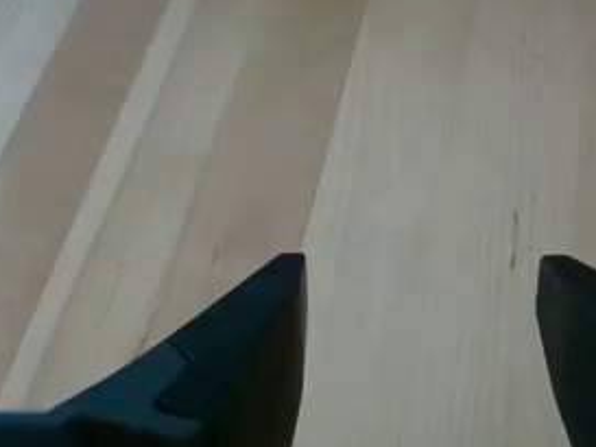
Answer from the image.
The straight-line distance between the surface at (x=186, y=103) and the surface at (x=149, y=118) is 17mm.
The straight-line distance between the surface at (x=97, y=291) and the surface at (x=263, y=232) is 65mm.
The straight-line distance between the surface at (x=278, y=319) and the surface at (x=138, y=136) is 226mm.
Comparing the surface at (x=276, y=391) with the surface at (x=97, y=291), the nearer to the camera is the surface at (x=276, y=391).
